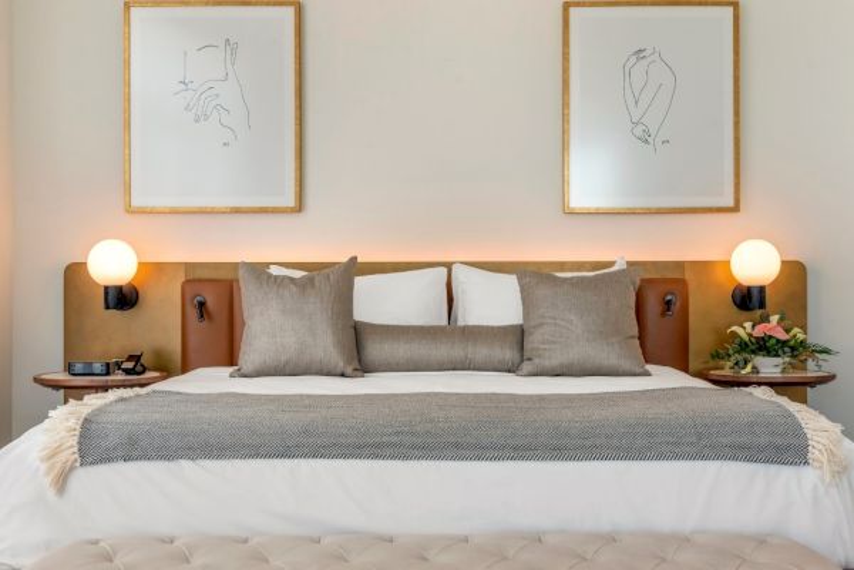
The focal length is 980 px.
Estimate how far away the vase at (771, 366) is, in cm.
396.5
